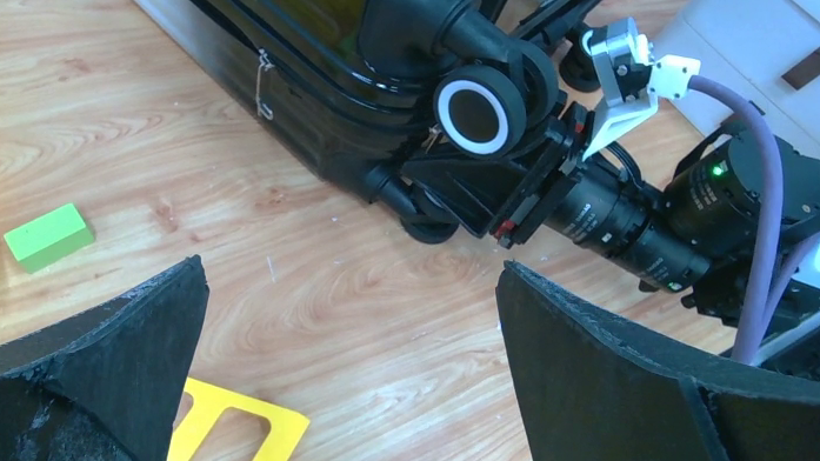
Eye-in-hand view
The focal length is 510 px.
Reading the picture upward from its lower edge, which comes last, the small green block near (47,239) or the black wheel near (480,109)?
the black wheel
If the column index for the black wheel were accidentally copied from the small green block near (47,239), would it be too small or too large, with columns numbered left to right?
too small
From the camera's perspective, if the gripper moves sideways to knock the black wheel aside, is the gripper side farthest from the black wheel its right or left?
left
Of two statements, 'the small green block near (47,239) is left of the centre' and 'the small green block near (47,239) is right of the centre', which is true, the second or the first?
the first
Ranked by vertical place in the image, with rank 1 nearest the top edge, which of the black wheel or the small green block near (47,239) has the lower-numbered rank?
the black wheel
